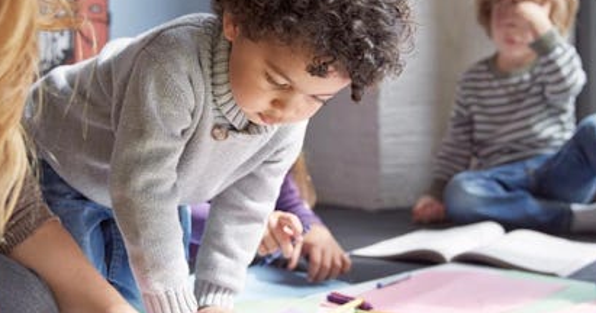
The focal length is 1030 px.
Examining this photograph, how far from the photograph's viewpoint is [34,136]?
1441 mm

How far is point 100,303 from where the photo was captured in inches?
41.5

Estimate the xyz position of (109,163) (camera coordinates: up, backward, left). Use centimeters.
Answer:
(-1, -140, 26)

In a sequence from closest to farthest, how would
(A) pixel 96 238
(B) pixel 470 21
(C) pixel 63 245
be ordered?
(C) pixel 63 245, (A) pixel 96 238, (B) pixel 470 21

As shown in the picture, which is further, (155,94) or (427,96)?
(427,96)

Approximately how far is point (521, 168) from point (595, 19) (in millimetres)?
523

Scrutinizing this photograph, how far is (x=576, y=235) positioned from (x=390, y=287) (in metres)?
0.84

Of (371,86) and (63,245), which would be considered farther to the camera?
(371,86)

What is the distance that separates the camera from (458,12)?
2.97m

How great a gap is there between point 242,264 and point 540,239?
3.09ft

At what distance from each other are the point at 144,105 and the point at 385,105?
1642mm

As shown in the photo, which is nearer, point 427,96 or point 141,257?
point 141,257

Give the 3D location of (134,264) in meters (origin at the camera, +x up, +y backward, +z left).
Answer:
(-0.13, -1.24, 0.20)

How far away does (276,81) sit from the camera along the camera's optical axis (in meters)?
1.23

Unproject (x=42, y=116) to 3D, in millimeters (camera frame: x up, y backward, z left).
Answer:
(57, -1449, 364)

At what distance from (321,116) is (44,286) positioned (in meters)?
1.99

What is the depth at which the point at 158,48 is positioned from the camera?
4.23 ft

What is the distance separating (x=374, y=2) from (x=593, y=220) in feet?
4.38

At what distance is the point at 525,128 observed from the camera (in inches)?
104

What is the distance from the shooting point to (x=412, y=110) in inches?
114

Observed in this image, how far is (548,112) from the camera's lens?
8.68 ft

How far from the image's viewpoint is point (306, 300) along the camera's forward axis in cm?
160

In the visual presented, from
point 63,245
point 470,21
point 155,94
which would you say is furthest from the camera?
point 470,21
